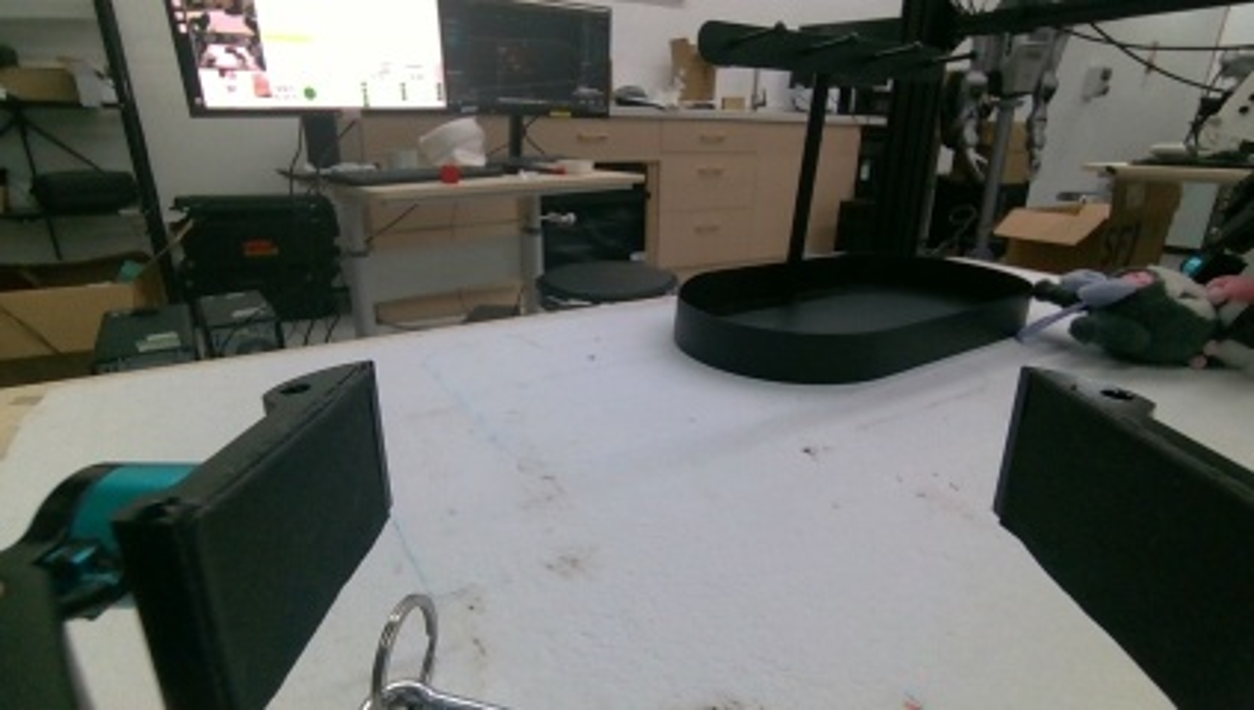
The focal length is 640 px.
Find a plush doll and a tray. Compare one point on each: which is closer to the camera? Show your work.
Plush doll: pixel (1143, 312), depth ≈ 39.0 cm
Tray: pixel (838, 300), depth ≈ 52.9 cm
Depths: 39.0 < 52.9
Closer: plush doll
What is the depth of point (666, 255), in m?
3.10
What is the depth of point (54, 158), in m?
2.39
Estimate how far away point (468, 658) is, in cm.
17.3
